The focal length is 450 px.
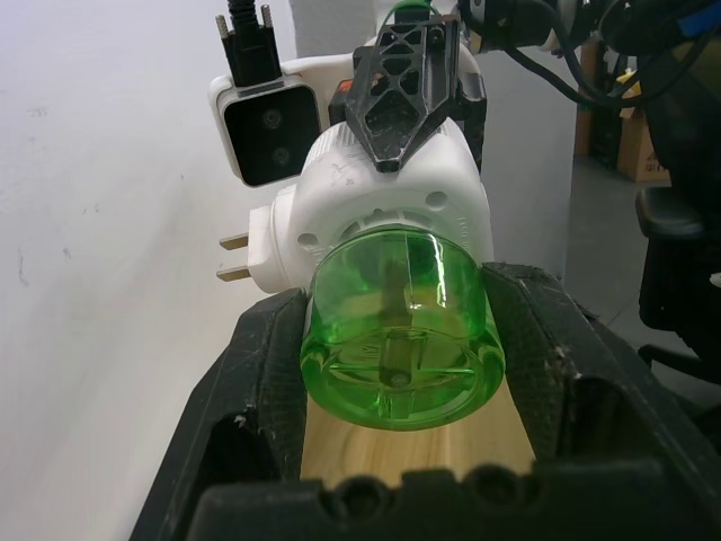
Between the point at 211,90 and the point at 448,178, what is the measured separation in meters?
0.131

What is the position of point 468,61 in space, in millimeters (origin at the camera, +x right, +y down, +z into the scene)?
(39, -76, 162)

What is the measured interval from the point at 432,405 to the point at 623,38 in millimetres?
282

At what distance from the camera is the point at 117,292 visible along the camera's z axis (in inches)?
10.84

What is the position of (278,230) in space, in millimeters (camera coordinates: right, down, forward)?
(-23, -11, 124)

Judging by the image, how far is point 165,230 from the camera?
0.320m

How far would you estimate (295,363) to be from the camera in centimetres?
9.0

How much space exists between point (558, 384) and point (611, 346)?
0.034 ft

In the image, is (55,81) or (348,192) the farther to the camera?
(55,81)

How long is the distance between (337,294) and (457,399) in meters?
0.034

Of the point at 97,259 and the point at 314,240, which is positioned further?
the point at 97,259

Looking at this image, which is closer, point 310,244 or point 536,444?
point 536,444

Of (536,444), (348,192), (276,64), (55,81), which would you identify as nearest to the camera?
(536,444)

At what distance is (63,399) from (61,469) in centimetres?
3.7

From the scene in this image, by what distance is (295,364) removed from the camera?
90mm

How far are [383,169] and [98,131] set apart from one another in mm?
234

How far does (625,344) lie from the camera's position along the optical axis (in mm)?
66

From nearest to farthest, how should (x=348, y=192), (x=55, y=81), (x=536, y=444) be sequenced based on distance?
1. (x=536, y=444)
2. (x=348, y=192)
3. (x=55, y=81)

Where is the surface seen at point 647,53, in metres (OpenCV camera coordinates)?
(0.180, -0.137, 0.278)

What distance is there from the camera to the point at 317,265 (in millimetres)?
120

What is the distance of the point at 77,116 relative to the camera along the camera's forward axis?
0.810 feet

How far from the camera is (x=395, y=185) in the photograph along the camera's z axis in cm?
10.4

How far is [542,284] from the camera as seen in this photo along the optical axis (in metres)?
0.084
